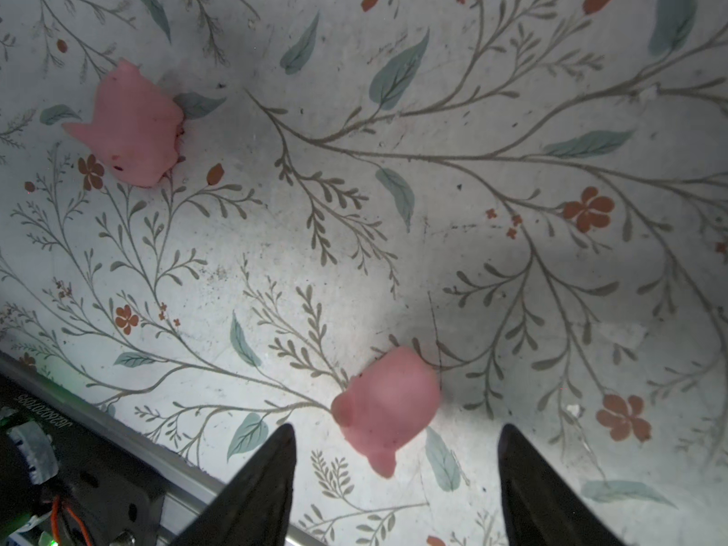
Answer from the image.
### How far the fingers are from the pink pig at x=384, y=410?
I'd put it at 1.7 centimeters.

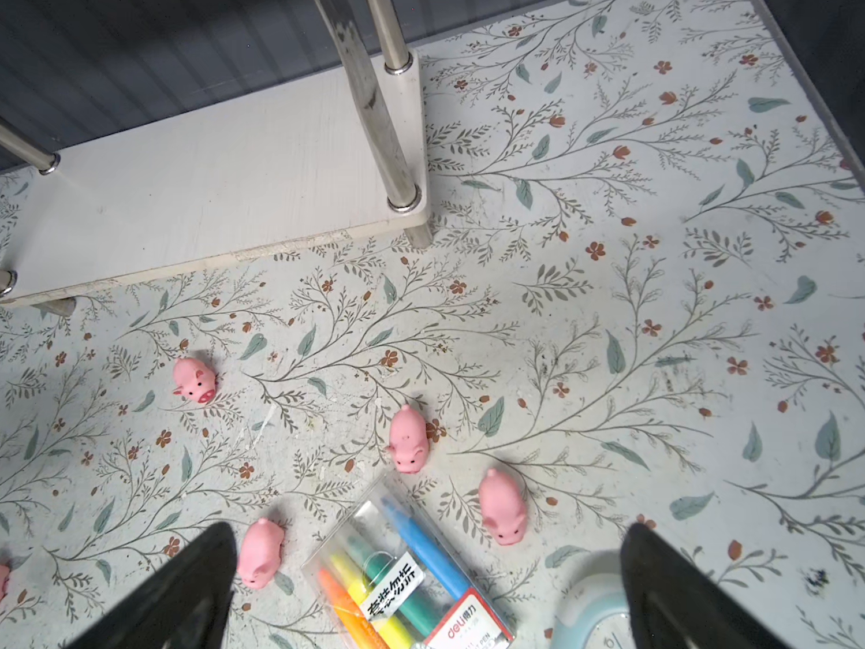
### How far the fingers are from the smooth pink pig at x=409, y=447?
I'd put it at 21.6 centimeters.

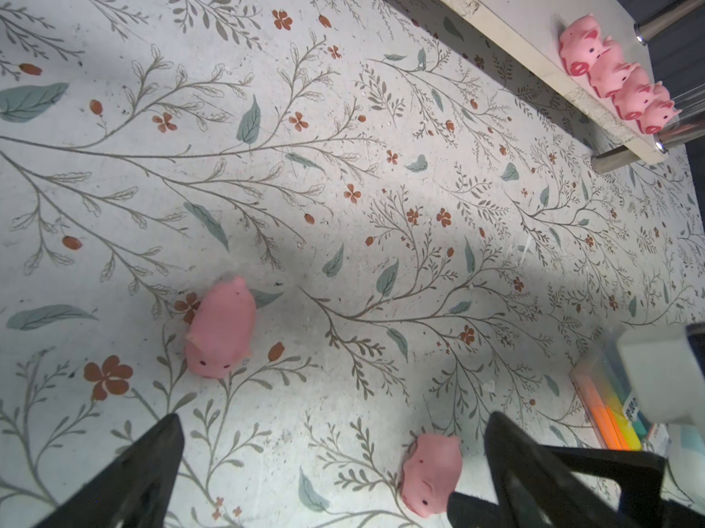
### How far the fingers are from the smooth pink pig at x=582, y=48?
I'd put it at 36.4 centimeters.

